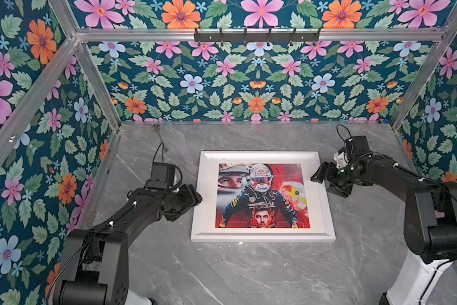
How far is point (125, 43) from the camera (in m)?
0.983
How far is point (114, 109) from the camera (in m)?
1.201
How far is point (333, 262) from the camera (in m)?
0.870
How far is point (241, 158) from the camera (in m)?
1.119
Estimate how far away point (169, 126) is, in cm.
122.1
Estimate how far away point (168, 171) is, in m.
0.761
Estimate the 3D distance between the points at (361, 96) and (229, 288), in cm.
85.1
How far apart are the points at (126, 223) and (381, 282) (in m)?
0.722
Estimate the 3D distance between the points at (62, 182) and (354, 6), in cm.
105.2
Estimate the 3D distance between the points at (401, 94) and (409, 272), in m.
0.787
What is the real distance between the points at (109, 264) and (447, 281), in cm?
89.8
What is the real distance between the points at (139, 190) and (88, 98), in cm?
57.4
